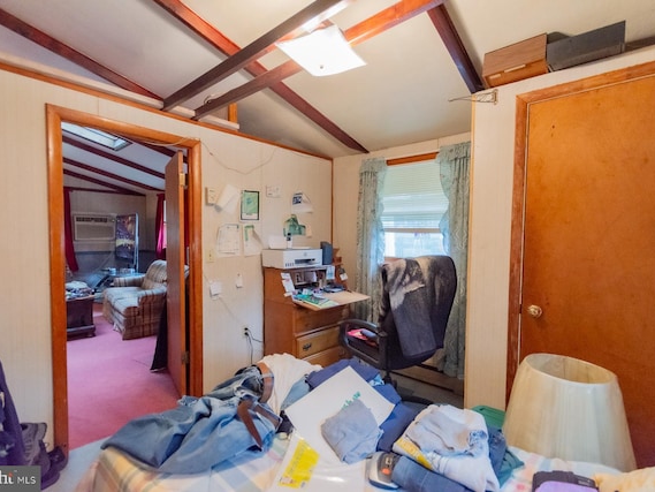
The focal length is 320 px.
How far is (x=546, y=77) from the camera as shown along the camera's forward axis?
1580mm

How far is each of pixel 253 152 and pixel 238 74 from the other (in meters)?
0.64

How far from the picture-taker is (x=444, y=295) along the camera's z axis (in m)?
2.19

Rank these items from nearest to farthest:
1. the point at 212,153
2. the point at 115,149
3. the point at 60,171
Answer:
the point at 60,171 → the point at 212,153 → the point at 115,149

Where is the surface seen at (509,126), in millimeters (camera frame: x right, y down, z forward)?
(961, -632, 1693)

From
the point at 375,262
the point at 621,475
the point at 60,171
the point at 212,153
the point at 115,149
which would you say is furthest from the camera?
the point at 115,149

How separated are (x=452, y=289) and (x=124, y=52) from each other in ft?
9.38

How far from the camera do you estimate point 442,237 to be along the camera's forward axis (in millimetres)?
2865

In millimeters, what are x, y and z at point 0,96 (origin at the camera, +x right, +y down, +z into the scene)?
(-1719, -788, 1706)

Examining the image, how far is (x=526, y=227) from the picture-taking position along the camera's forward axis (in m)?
1.65

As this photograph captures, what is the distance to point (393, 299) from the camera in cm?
199

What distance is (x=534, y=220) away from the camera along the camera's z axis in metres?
1.63

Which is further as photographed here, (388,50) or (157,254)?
(157,254)

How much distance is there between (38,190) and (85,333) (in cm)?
301

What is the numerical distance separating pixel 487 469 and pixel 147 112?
104 inches

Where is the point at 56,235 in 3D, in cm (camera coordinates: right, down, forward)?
(-157, -6, 188)

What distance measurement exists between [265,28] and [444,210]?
1.96 m

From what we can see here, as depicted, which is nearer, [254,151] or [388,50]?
[388,50]

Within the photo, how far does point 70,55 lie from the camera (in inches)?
91.7

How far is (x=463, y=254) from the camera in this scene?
2669mm

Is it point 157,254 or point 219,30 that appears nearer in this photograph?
point 219,30

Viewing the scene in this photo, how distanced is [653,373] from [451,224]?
1.57 meters

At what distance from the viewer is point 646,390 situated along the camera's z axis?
1382 mm
